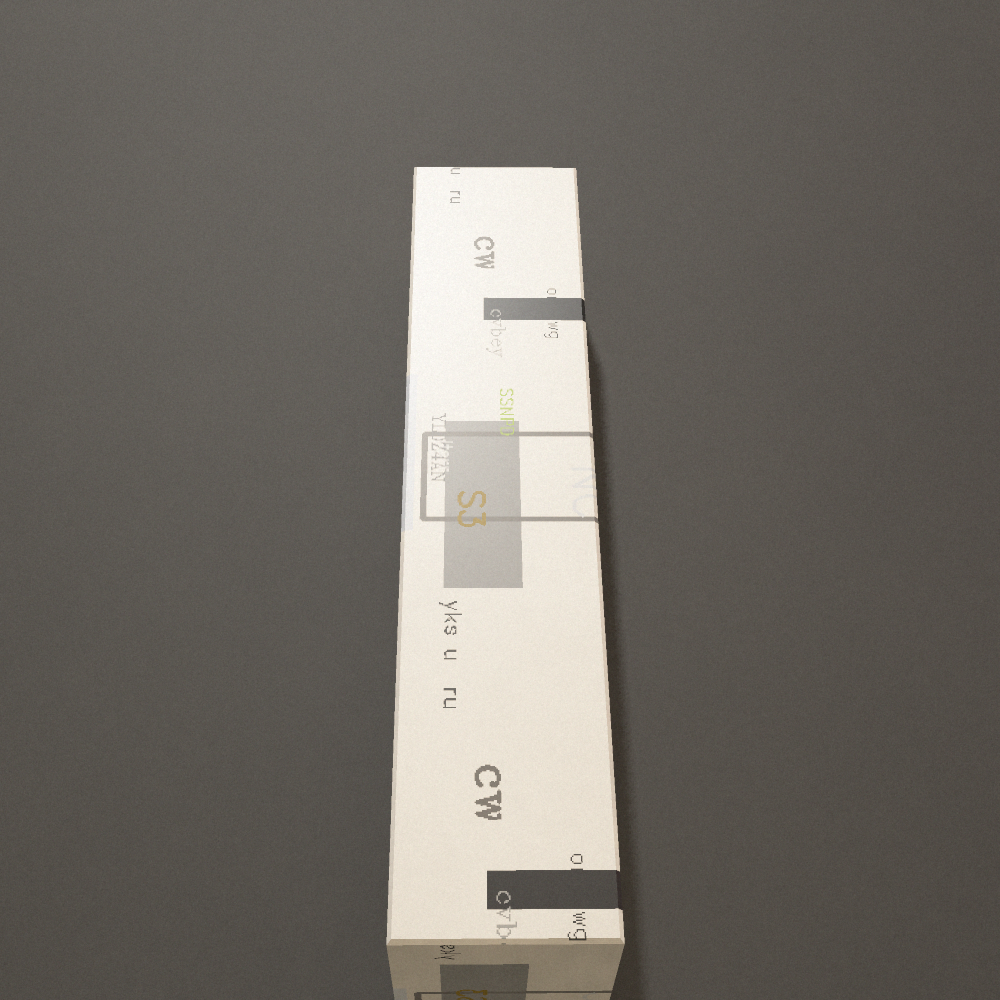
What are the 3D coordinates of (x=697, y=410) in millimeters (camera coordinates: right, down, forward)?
(50, -23, 360)

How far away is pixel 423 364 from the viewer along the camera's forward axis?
317 mm

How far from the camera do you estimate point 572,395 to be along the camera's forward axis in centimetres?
31.3

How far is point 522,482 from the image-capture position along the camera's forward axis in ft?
0.980

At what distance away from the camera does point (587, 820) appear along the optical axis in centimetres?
25.5

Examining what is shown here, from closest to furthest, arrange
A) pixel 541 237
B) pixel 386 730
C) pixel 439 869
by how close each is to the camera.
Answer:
pixel 439 869 < pixel 386 730 < pixel 541 237

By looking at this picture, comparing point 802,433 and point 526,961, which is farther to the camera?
point 802,433

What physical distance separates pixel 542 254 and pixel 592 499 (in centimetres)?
7.2

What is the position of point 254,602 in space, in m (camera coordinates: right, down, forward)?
(-0.056, 0.024, 0.325)

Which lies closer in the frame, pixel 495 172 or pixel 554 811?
pixel 554 811

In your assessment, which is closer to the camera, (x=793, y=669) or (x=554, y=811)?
(x=554, y=811)

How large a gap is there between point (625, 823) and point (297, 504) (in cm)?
11.0

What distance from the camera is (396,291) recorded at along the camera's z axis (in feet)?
1.256

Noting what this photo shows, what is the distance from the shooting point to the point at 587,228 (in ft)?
1.306

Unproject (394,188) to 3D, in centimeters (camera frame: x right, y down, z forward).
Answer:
(-3.0, -8.9, 40.6)

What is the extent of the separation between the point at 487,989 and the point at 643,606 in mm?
98

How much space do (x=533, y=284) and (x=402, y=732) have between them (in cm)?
11.9

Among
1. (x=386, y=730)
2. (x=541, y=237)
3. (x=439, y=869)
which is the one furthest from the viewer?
(x=541, y=237)

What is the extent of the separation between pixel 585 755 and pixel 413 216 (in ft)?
0.485

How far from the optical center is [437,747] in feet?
0.863

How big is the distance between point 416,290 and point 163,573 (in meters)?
0.088

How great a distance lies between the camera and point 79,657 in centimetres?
31.6

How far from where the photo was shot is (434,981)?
0.850 feet
